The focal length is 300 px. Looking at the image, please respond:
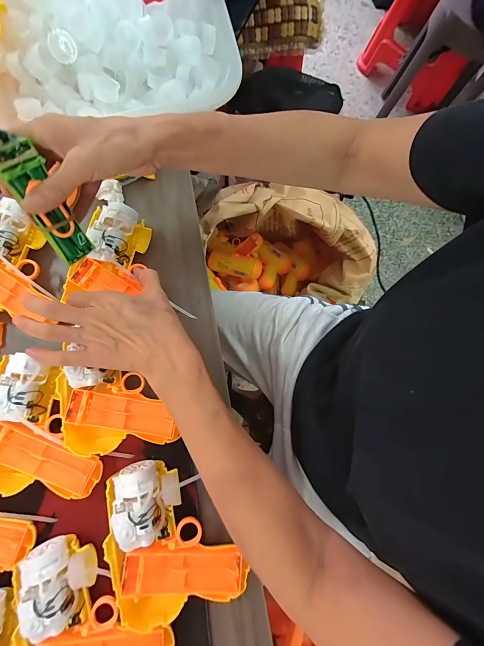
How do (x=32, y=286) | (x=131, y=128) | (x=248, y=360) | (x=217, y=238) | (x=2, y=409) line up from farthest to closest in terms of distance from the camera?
(x=217, y=238) → (x=248, y=360) → (x=32, y=286) → (x=2, y=409) → (x=131, y=128)

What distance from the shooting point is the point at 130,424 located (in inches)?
12.52

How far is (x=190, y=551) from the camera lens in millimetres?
305

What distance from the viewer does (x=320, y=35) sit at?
74.8cm

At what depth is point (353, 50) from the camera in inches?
46.81

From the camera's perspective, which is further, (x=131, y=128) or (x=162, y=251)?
(x=162, y=251)

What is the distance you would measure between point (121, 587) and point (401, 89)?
4.547ft

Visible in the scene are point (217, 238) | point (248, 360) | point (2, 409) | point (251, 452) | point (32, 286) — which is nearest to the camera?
point (251, 452)

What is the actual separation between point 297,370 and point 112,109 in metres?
0.420

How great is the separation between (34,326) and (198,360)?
0.518ft

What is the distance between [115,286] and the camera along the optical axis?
336 mm

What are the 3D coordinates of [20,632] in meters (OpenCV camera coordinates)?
(-0.195, 0.267, 0.278)

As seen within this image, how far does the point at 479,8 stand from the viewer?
705 mm

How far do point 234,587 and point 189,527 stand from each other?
0.069 metres

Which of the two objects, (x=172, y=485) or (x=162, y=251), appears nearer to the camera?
(x=172, y=485)

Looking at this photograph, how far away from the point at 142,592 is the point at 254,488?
157 mm

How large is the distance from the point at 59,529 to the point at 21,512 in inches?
1.66

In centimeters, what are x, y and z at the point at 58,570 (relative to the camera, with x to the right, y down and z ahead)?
(-16.8, 22.2, 28.5)

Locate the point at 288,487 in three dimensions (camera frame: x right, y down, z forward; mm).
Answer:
(38, 135, 266)

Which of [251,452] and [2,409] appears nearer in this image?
[251,452]

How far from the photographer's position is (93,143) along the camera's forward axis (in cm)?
20.9

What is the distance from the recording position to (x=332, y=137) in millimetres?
273

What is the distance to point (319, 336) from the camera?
17.98 inches
